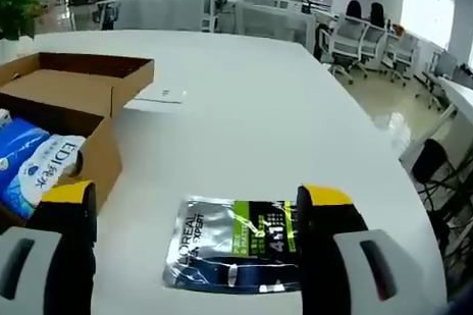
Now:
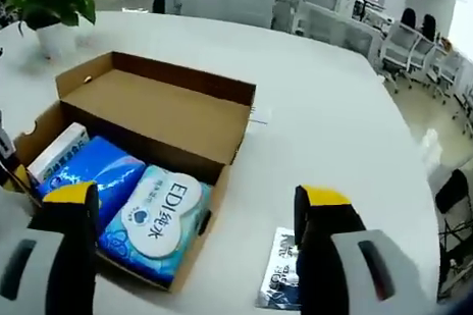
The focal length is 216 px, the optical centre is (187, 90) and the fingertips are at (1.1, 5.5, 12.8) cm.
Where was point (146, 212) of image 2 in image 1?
[38, 166]
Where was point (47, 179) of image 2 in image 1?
out of view
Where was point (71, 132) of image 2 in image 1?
out of view
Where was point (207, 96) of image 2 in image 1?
[114, 78]
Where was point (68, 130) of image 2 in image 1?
out of view
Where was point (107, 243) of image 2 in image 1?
[6, 198]
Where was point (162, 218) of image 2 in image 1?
[49, 170]
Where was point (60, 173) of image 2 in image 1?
out of view
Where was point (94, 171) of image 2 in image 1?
[8, 141]
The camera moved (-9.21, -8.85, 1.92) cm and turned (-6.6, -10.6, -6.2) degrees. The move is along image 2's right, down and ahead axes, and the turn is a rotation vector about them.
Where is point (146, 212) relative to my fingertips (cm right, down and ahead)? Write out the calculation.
In image 1: (38, 166)
Lens distortion: significant, but it mostly cancels in the depth
Corrected for the turn = (38, 166) rotated by (6.6, 10.6, 6.2) degrees = (89, 121)
Parallax in y = 121 − 212 = -91 px
Pixels from centre = 121 − 90 = 31 px
Depth = (focal length × move down − pixels from centre × move ahead) / parallax = (216 × (-8.85) − 31 × 1.92) / (-91) = (-1911.6 − 59.52) / (-91) = -1971.12 / (-91) = 21.7 cm
Right of the camera ≈ -4.7 cm
Down from the camera ≈ 14.1 cm
Offset = (right, down, depth) − fingertips = (-4.7, 14.1, 21.7) − (1.1, 5.5, 12.8) = (-5.8, 8.6, 8.9) cm
Between the fingers? no
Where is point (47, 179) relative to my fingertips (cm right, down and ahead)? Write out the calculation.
In image 1: out of view, so can't triangulate
Estimated depth ≈ 23.0 cm
Right of the camera ≈ -19.2 cm
Down from the camera ≈ 12.2 cm
Offset = (right, down, depth) − fingertips = (-19.2, 12.2, 23.0) − (1.1, 5.5, 12.8) = (-20.3, 6.7, 10.2) cm
Between the fingers? no
